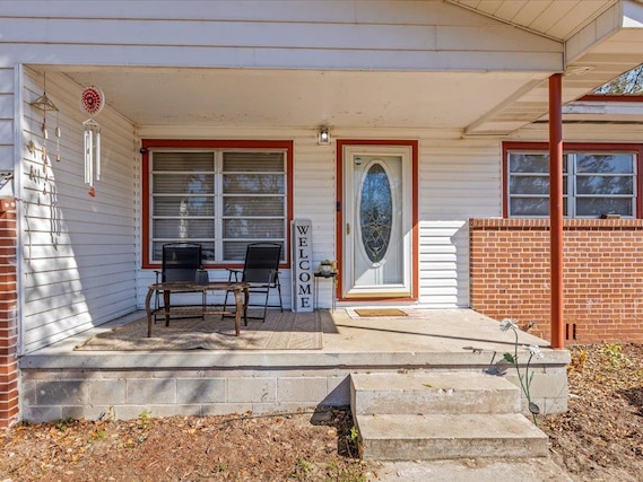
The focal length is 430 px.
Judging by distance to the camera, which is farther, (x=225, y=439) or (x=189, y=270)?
(x=189, y=270)

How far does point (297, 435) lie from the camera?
3.02 m

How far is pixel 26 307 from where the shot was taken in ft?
10.3

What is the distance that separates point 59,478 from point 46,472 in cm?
12

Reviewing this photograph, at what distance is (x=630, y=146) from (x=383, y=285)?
11.9ft

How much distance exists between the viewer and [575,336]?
524cm

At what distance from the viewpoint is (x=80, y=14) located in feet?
10.4

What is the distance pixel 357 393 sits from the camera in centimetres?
300

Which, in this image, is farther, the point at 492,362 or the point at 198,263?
the point at 198,263

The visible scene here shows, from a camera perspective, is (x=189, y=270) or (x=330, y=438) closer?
(x=330, y=438)

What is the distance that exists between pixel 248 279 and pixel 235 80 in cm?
216

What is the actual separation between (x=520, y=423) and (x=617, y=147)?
431 cm

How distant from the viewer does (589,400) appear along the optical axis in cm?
364

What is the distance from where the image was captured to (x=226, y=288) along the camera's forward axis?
3709 mm

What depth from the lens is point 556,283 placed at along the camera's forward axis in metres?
3.50

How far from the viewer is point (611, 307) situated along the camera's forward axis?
208 inches

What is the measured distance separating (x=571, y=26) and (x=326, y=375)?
3184mm

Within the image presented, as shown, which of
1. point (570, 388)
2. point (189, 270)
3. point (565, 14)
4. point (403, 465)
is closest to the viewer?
point (403, 465)

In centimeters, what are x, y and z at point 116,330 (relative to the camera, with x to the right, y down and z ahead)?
(-190, 83, 395)

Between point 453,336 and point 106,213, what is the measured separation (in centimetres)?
365

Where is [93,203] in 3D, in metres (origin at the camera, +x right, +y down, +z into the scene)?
(-2.24, -0.37, 4.18)

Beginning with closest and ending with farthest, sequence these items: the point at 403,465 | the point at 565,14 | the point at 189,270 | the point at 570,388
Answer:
the point at 403,465
the point at 565,14
the point at 570,388
the point at 189,270

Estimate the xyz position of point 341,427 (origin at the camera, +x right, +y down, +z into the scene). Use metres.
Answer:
(0.15, 1.34, 3.09)
